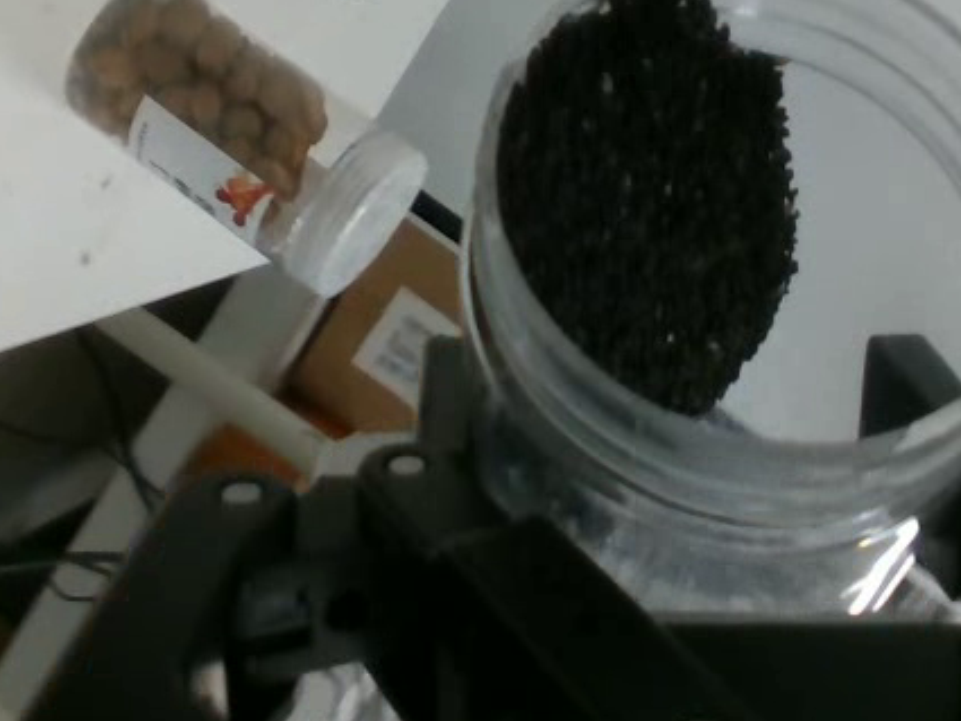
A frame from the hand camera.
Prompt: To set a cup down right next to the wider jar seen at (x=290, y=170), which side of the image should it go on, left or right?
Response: left

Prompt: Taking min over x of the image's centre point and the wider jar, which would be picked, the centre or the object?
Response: the object

